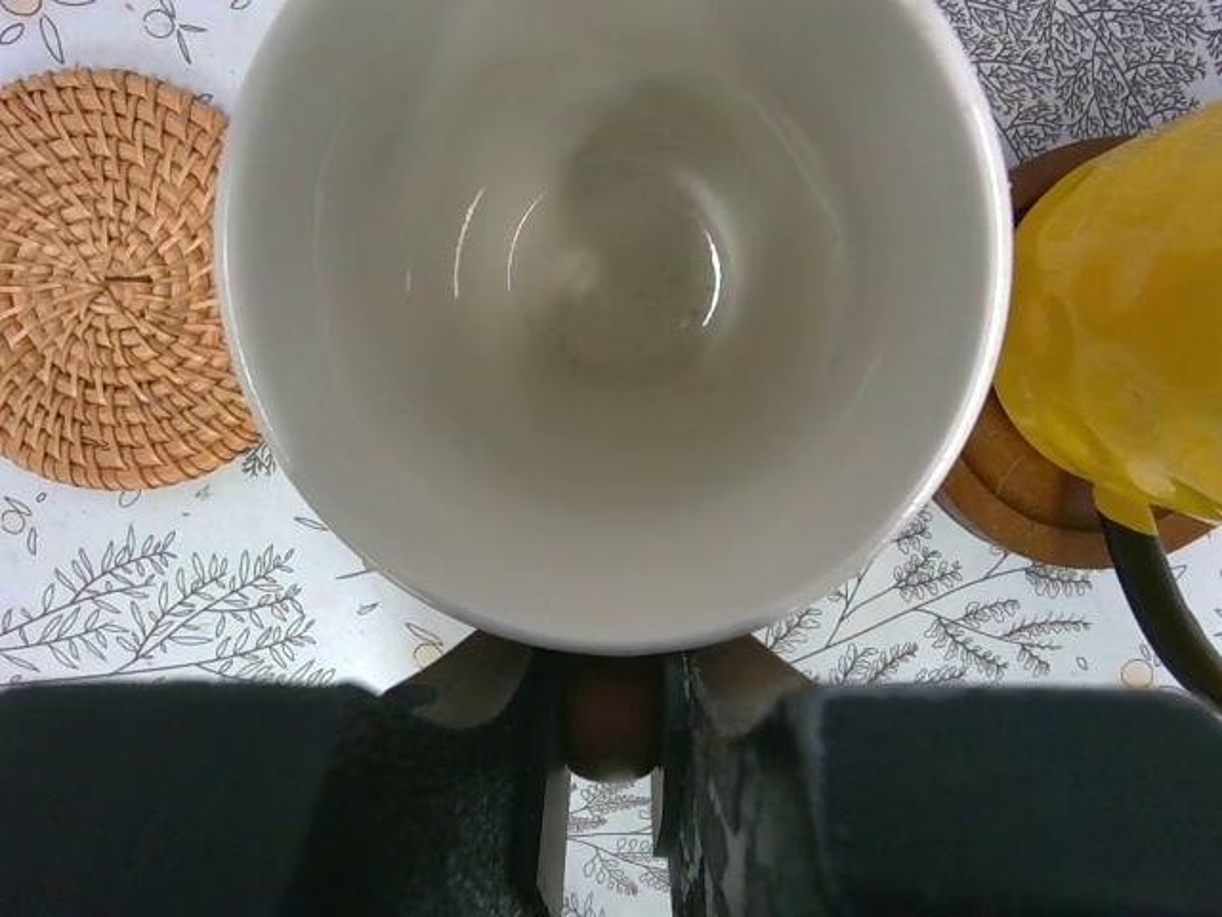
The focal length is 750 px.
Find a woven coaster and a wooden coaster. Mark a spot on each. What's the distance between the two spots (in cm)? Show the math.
Woven coaster: at (121, 396), depth ~ 18.1 cm
Wooden coaster: at (1007, 495), depth ~ 19.2 cm
Gap across the image ~ 22.3 cm
Depth gap = 19.2 - 18.1 = 1.1 cm
Total distance = sqrt(gap across the image**2 + depth gap**2) = sqrt(22.3**2 + 1.1**2) = 22.3 cm
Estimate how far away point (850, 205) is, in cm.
10.1
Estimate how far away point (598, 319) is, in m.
0.156
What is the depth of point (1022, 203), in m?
0.179
